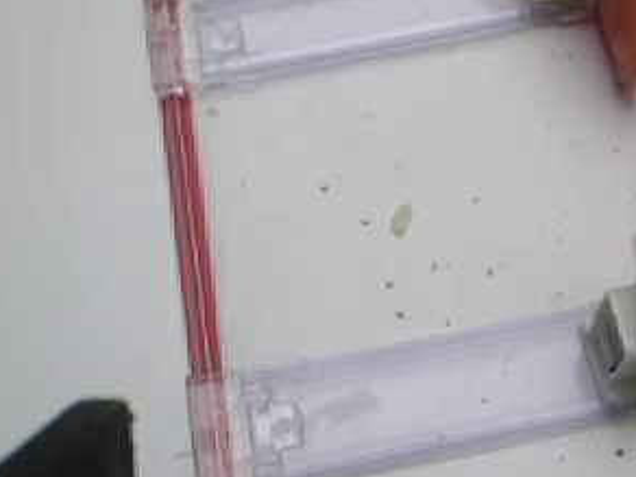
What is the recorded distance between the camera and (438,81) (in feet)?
1.193

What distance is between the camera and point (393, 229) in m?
0.345

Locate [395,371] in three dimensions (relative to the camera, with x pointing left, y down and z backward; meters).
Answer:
(-0.024, 0.041, -0.328)

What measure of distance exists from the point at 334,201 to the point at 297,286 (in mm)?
31

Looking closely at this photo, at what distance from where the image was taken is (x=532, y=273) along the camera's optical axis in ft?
1.097

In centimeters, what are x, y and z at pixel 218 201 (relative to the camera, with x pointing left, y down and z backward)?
(3.3, -1.2, -35.6)

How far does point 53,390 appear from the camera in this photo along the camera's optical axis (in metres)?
0.338

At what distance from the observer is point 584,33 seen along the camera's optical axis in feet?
1.194

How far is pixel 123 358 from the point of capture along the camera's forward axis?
0.340m

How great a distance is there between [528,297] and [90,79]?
0.555 feet

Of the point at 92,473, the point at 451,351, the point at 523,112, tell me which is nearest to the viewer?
the point at 92,473

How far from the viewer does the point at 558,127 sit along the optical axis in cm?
35.2

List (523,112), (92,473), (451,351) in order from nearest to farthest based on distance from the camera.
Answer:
(92,473)
(451,351)
(523,112)

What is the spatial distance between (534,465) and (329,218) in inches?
4.00

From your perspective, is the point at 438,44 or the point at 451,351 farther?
the point at 438,44

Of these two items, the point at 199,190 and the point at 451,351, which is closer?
the point at 451,351

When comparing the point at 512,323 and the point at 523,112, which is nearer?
the point at 512,323

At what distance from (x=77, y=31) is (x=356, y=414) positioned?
0.172m

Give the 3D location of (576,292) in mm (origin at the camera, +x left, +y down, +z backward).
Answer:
(-81, 17, -330)

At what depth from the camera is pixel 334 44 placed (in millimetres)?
373

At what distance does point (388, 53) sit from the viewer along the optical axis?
1.213 feet

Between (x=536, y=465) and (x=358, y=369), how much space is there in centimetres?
6.1
